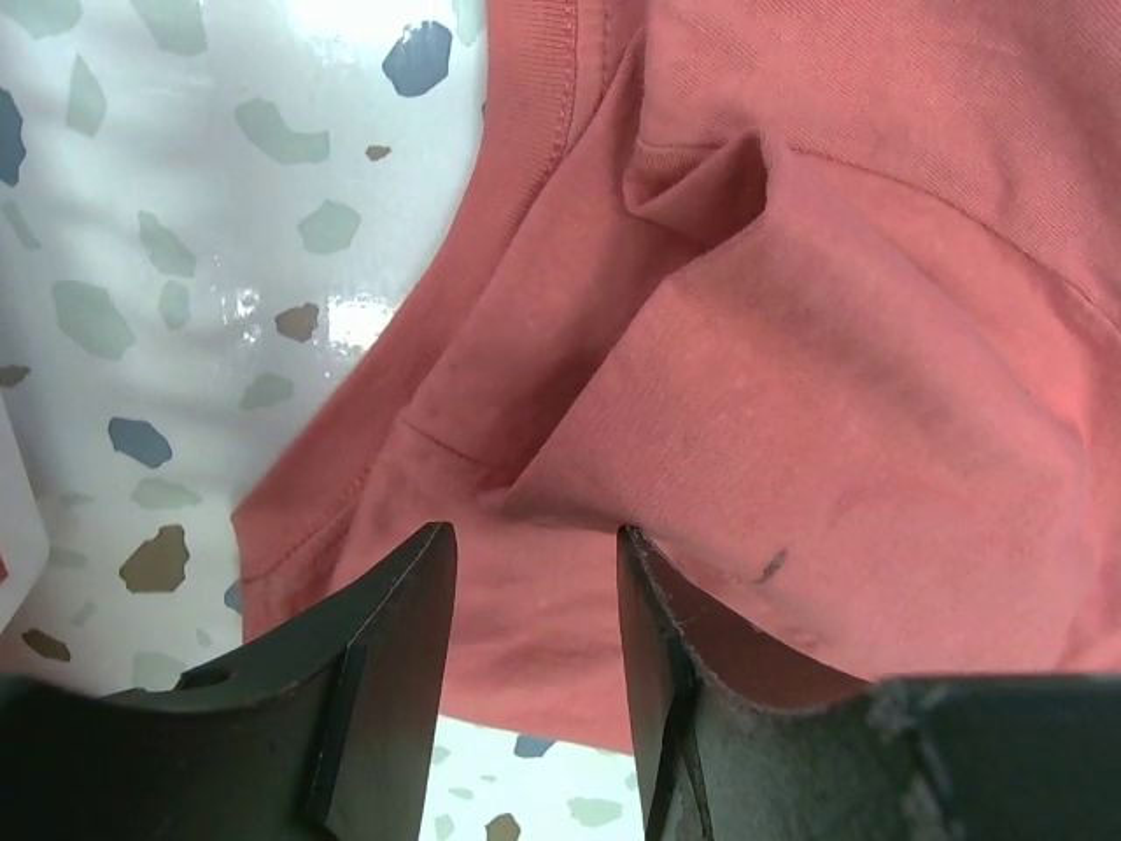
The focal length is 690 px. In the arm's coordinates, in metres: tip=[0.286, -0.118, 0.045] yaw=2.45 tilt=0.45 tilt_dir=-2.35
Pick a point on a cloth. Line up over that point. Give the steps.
Cloth: pixel (768, 302)
Spot straight below the gripper: (533, 509)
Error right in the image ~ 0.047 m
Error up in the image ~ 0.050 m
Image right, in the arm's axes = (cos(yaw), sin(yaw)) = (cos(2.45), sin(2.45)) = (-0.770, 0.638)
Image up, in the arm's axes = (-sin(yaw), cos(yaw)) = (-0.638, -0.770)
Move = error right * image right + error up * image up = 0.047 * (-0.770, 0.638) + 0.050 * (-0.638, -0.770) = (-0.068, -0.009) m
Target = tip + move = (0.286, -0.118) + (-0.068, -0.009) = (0.218, -0.127) m
Length of the move = sqrt((-0.068)**2 + (-0.009)**2) = 0.069 m
Lined up before moving (within 0.02 m)? 0.069 >= 0.02, so no
